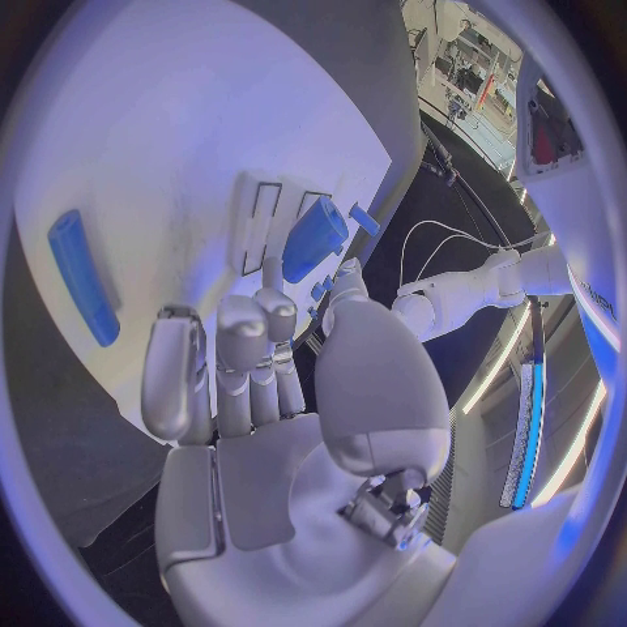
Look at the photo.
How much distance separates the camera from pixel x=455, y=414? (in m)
1.506 metres
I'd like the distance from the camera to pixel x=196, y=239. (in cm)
8.5 centimetres
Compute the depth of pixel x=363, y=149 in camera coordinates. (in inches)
6.3 inches
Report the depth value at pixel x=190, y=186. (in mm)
64 millimetres
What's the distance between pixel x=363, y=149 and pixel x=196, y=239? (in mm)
187 millimetres
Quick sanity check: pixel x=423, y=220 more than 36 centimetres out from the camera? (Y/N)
Y
